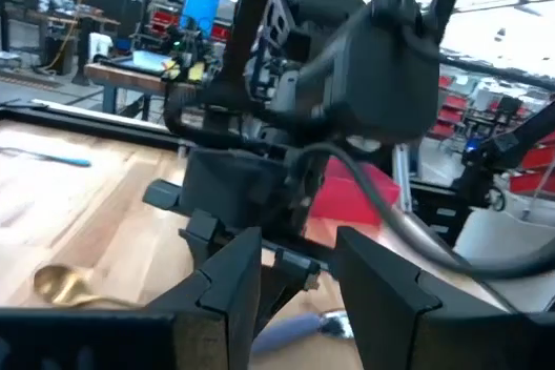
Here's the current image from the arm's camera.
**Question:** Would shifting the gold spoon at (61, 286) to the left, in the camera's view, reduce its clearance from the lavender handle at (299, 327)?
**Answer:** no

**Question:** If the wrist camera rolled 180 degrees about its lens axis, on which side of the lavender handle at (299, 327) would the gold spoon at (61, 286) appear, left or right?
**Answer:** right

